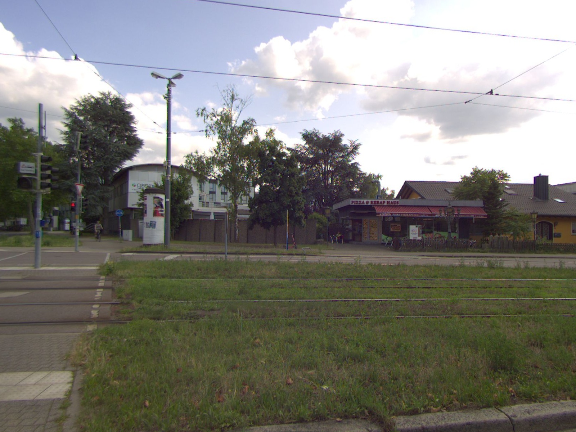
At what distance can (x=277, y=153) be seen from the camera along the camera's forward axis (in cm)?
2924

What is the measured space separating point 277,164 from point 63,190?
39915 mm

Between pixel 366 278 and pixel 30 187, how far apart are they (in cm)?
1081

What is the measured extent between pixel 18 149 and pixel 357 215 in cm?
3583

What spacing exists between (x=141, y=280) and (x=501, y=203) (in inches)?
1238

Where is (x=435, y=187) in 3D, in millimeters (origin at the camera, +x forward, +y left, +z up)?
(39825, -16897, 3091)

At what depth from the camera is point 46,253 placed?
57.5 feet

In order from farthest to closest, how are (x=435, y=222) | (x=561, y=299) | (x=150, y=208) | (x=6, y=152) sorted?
(x=6, y=152)
(x=435, y=222)
(x=150, y=208)
(x=561, y=299)

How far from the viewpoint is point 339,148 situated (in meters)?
59.0

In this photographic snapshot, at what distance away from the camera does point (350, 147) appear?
6027 centimetres

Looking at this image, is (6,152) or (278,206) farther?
(6,152)

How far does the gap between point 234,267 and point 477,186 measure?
91.0 feet

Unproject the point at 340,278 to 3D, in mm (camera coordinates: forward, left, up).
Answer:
(9992, -1507, -1706)

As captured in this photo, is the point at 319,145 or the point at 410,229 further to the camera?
the point at 319,145

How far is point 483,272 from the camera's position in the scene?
11.3 meters

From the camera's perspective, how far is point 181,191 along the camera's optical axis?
3699 centimetres

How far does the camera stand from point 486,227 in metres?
30.1

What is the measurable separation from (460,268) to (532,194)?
34926 millimetres

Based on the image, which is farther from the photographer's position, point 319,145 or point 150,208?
point 319,145

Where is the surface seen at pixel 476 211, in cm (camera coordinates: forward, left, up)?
(2958, -1615, 33)

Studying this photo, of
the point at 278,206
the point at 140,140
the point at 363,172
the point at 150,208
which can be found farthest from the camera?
the point at 363,172

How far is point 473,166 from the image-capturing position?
32.2m

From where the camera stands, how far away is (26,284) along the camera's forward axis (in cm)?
854
